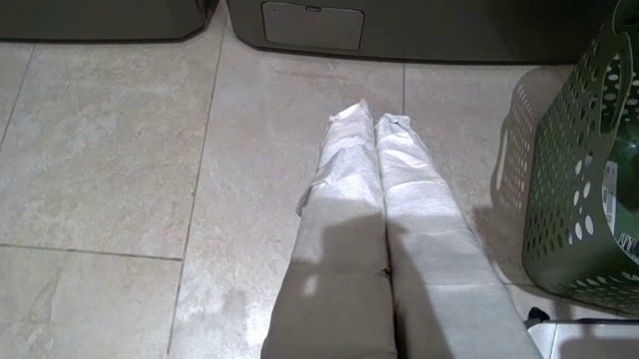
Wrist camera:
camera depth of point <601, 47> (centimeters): 64
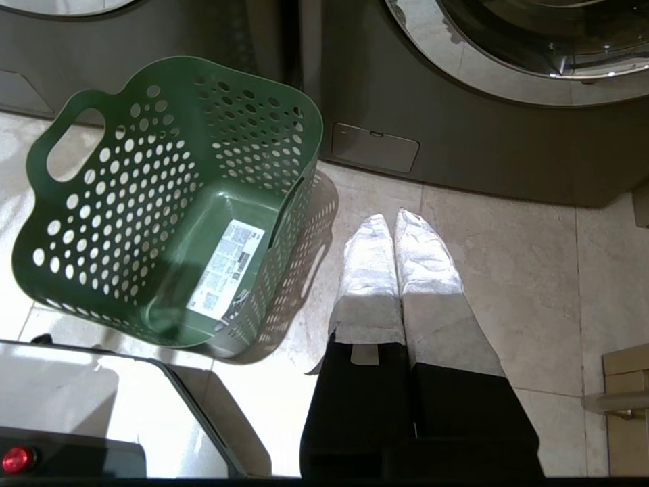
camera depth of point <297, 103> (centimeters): 65
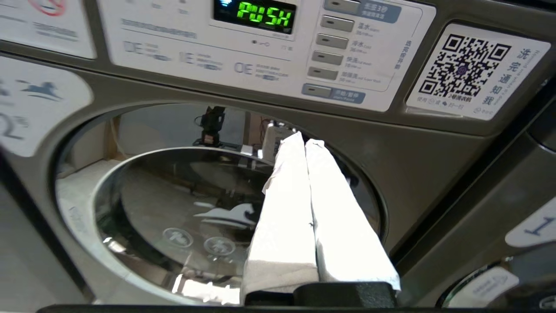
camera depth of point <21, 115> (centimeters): 32
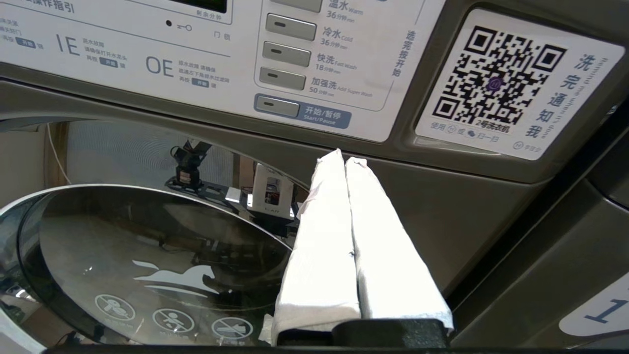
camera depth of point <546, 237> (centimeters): 31
